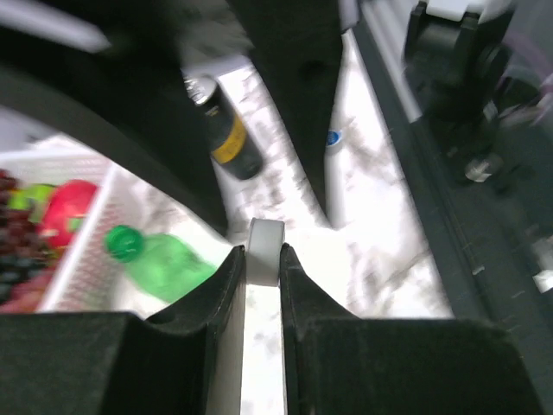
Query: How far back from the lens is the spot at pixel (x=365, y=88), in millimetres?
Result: about 482 millimetres
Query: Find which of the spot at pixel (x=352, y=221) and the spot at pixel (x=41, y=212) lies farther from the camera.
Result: the spot at pixel (x=41, y=212)
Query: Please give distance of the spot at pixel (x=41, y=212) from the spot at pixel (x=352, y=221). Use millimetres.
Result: about 410 millimetres
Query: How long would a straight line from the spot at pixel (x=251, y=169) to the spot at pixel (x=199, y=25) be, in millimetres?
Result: about 361 millimetres
